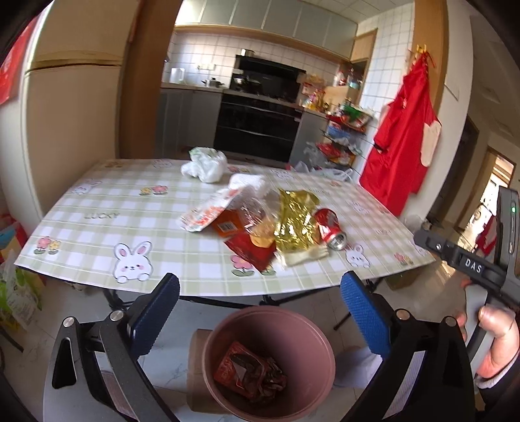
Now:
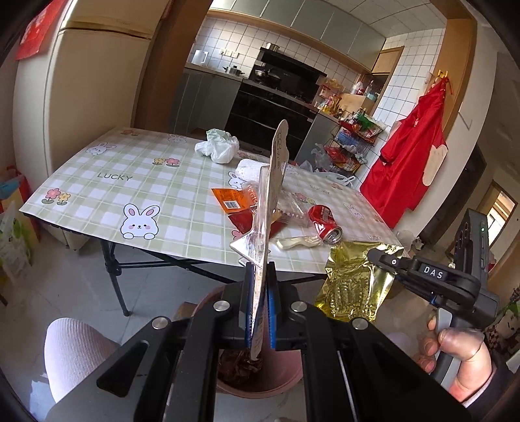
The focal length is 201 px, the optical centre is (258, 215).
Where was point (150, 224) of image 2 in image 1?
[143, 264]
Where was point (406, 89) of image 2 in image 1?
[388, 71]
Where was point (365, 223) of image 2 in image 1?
[371, 218]
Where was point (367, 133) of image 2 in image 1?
[357, 123]
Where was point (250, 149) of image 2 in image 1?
[242, 159]
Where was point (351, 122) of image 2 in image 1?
[339, 114]
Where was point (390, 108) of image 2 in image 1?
[375, 93]
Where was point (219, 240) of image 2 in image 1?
[218, 269]
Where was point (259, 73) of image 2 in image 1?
[239, 81]
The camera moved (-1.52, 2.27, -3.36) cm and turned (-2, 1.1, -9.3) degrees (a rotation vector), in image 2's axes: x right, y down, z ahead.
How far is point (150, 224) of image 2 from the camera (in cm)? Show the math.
Same point in image 1: (143, 264)
Lens distortion: too large to triangulate
Depth by eye ≈ 32.2 cm
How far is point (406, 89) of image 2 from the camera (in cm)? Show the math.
Same point in image 1: (388, 71)
Lens distortion: too large to triangulate
Depth by eye ≈ 113.9 cm
